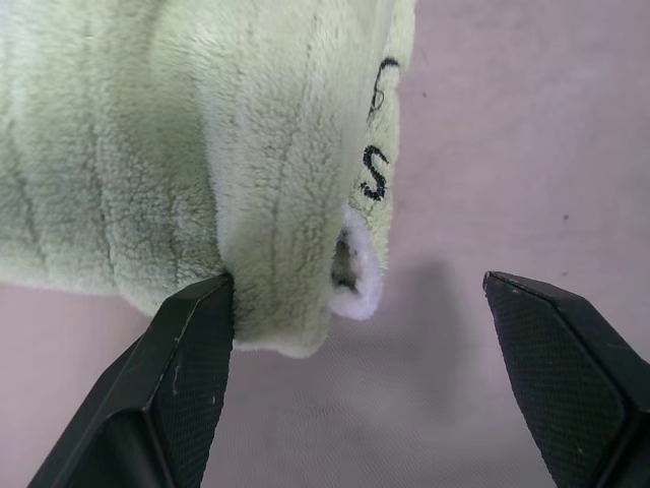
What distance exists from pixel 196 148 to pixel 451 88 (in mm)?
122

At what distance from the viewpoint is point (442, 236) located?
147 mm

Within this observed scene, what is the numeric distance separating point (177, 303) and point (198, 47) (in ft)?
0.171

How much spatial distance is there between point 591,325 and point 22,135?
11.3cm

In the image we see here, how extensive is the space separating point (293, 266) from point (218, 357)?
0.024 m

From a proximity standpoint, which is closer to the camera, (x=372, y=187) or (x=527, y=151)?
(x=372, y=187)

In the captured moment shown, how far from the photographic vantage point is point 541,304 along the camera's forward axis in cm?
7.8

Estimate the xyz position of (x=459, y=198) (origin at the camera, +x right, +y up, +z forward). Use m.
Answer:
(0.051, 0.018, 0.152)

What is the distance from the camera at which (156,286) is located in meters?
0.091

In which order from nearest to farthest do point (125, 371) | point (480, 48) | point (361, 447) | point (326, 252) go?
point (125, 371), point (326, 252), point (361, 447), point (480, 48)

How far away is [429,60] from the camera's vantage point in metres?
0.170

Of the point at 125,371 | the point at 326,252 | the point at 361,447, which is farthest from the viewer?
the point at 361,447

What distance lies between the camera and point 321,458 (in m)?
0.122

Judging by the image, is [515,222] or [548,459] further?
[515,222]

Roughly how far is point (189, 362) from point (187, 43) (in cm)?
6.4

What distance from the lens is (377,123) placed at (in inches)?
4.10

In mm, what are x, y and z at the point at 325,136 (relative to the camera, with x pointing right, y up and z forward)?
(0, 22, 81)

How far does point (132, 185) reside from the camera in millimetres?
84

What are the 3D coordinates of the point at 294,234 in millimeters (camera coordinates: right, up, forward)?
(-6, 2, 84)

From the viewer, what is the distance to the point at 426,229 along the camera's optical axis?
14.8 centimetres

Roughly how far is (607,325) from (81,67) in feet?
0.368

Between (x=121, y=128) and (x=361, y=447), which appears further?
(x=361, y=447)

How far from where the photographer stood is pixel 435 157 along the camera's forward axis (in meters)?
0.158
